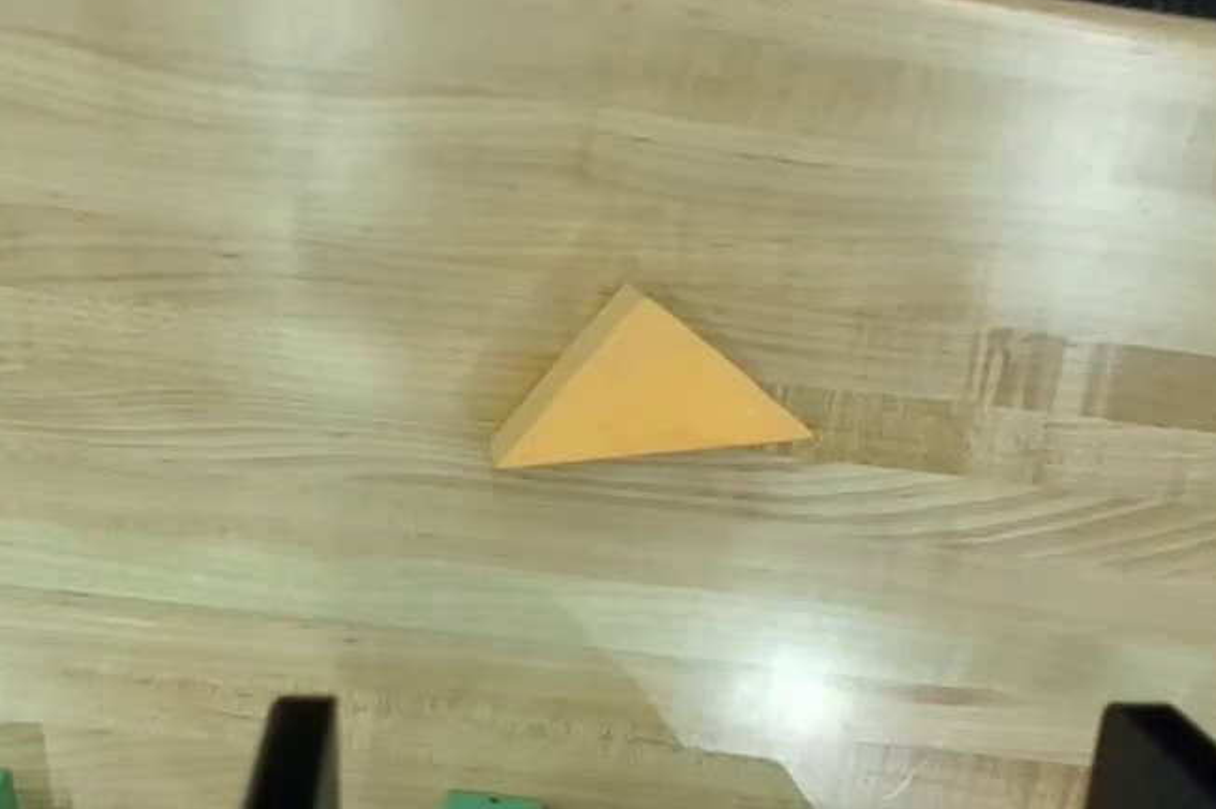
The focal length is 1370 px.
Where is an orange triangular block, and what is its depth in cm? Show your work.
Pixel: (641, 396)
Opposite edges: (636, 291), (651, 454)
Size in the image = sqrt((651 - 636)**2 + (454 - 291)**2) = 164 px
True size ~ 5.1 cm
Distance from the camera = focal length * true size / size in the image = 1370 * 5.1 / 164 = 42.6 cm
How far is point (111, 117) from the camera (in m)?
0.440
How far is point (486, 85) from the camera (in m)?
0.443
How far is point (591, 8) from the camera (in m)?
0.437
